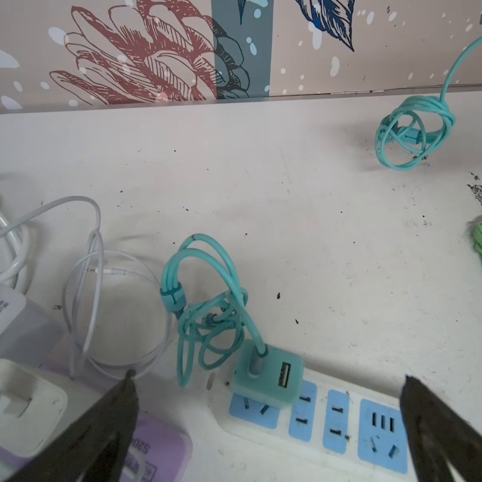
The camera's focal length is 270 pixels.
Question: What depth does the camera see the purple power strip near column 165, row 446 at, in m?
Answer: approx. 0.169 m

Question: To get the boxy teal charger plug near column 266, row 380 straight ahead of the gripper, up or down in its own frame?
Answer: down

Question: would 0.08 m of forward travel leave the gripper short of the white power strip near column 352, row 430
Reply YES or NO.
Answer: NO

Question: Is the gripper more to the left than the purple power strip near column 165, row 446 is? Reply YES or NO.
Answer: NO

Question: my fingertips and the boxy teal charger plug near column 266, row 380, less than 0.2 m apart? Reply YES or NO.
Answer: YES

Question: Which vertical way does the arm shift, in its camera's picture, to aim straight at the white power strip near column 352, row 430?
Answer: down

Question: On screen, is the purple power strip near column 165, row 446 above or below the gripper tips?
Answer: below

